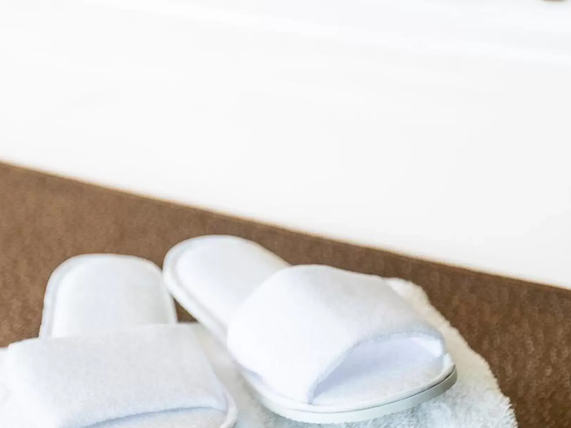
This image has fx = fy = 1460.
true width of the white slipper @ (311, 332) ... 4 in
distance from camera to the white slipper @ (311, 332) ... 34 in
